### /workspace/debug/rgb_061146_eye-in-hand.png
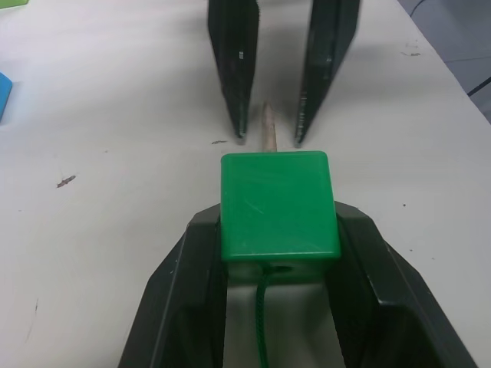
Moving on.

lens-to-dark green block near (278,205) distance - 0.075 m
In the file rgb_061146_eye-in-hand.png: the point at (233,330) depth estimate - 0.083 m
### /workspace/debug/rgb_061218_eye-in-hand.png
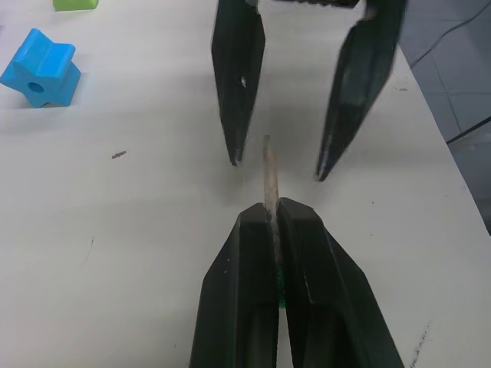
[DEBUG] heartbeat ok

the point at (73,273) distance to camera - 0.122 m
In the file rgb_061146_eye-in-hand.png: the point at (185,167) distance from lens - 0.114 m
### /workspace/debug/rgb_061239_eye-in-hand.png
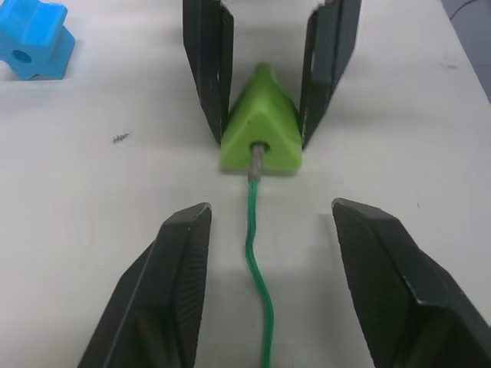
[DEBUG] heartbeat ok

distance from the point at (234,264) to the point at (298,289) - 0.023 m
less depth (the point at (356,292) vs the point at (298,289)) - The point at (356,292)
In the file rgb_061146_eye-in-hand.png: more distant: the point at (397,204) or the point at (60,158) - The point at (60,158)
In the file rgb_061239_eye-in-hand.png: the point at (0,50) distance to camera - 0.134 m
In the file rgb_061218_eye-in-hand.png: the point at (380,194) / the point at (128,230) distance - 0.111 m
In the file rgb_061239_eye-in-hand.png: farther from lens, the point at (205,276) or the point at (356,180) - The point at (356,180)
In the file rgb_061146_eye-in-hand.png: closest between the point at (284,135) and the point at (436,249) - The point at (436,249)
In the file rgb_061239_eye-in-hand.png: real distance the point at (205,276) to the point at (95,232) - 0.052 m
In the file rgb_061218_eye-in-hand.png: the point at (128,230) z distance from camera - 0.130 m
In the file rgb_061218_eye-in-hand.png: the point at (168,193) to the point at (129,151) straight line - 0.034 m
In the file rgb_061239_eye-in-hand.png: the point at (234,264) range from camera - 0.103 m
